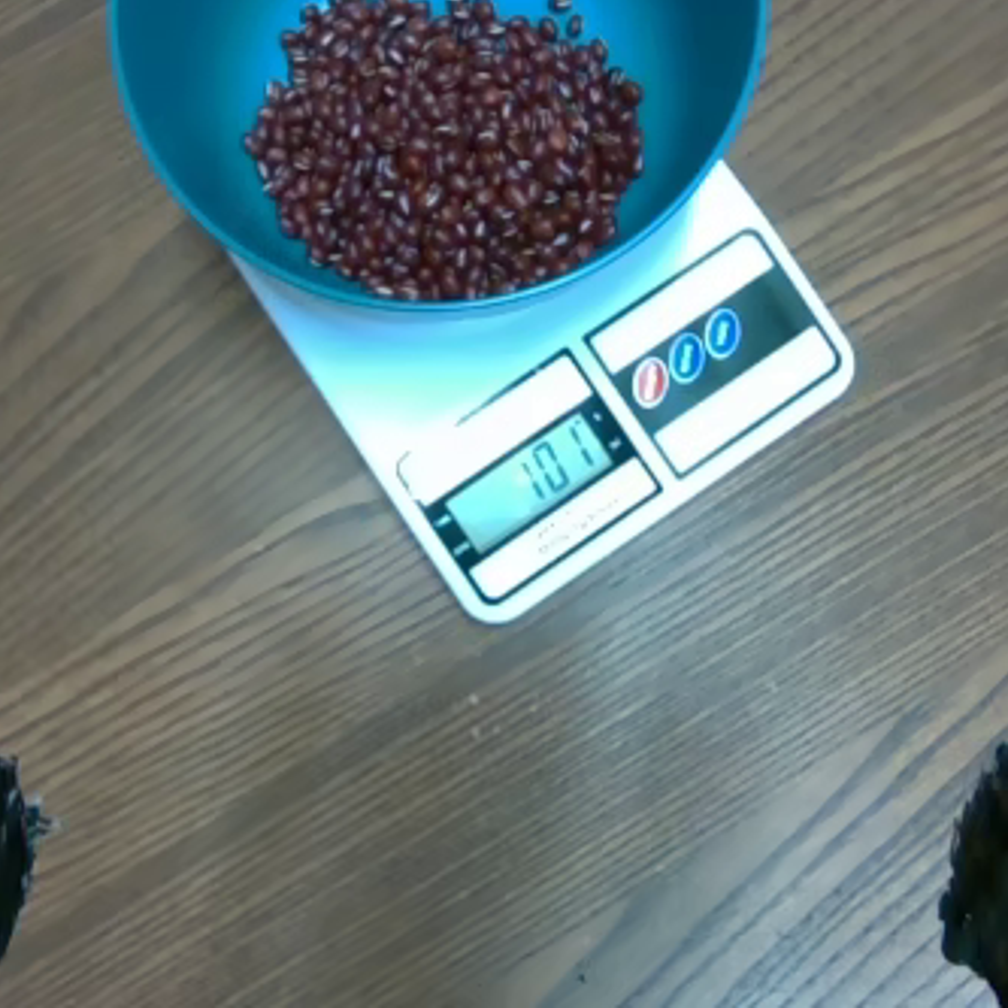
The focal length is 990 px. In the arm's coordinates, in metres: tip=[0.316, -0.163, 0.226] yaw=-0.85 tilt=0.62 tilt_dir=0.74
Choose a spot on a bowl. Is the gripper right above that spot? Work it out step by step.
Bowl: at (183, 28)
Spot straight below the gripper: (513, 685)
Gap right in the image: about -0.093 m
Gap up in the image: about 0.183 m
Image right, in the arm's axes = (cos(yaw), sin(yaw)) = (cos(-0.85), sin(-0.85)) = (0.660, -0.751)
Image up, in the arm's axes = (-sin(yaw), cos(yaw)) = (0.751, 0.660)
Move = gap right * image right + gap up * image up = -0.093 * (0.660, -0.751) + 0.183 * (0.751, 0.660) = (0.076, 0.191) m
New position = tip + move = (0.316, -0.163) + (0.076, 0.191) = (0.392, 0.028) m
Distance to move = sqrt(0.076^2 + 0.191^2) = 0.206 m
Lined up (within 0.02 m)? 0.206 >= 0.02, so no
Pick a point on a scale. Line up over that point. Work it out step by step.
Scale: at (794, 343)
Spot straight below the gripper: (513, 685)
Gap right in the image: about 0.091 m
Gap up in the image: about 0.111 m
Image right, in the arm's axes = (cos(yaw), sin(yaw)) = (cos(-0.85), sin(-0.85)) = (0.660, -0.751)
Image up, in the arm's axes = (-sin(yaw), cos(yaw)) = (0.751, 0.660)
Move = gap right * image right + gap up * image up = 0.091 * (0.660, -0.751) + 0.111 * (0.751, 0.660) = (0.143, 0.005) m
New position = tip + move = (0.316, -0.163) + (0.143, 0.005) = (0.459, -0.158) m
Distance to move = sqrt(0.143^2 + 0.005^2) = 0.143 m
Lined up before the move (within 0.02 m)? 0.143 >= 0.02, so no
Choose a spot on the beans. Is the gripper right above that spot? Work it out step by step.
Beans: at (443, 128)
Spot straight below the gripper: (513, 685)
Gap right in the image: about -0.022 m
Gap up in the image: about 0.166 m
Image right, in the arm's axes = (cos(yaw), sin(yaw)) = (cos(-0.85), sin(-0.85)) = (0.660, -0.751)
Image up, in the arm's axes = (-sin(yaw), cos(yaw)) = (0.751, 0.660)
Move = gap right * image right + gap up * image up = -0.022 * (0.660, -0.751) + 0.166 * (0.751, 0.660) = (0.110, 0.126) m
New position = tip + move = (0.316, -0.163) + (0.110, 0.126) = (0.426, -0.037) m
Distance to move = sqrt(0.110^2 + 0.126^2) = 0.167 m
Lined up (within 0.02 m)? 0.167 >= 0.02, so no
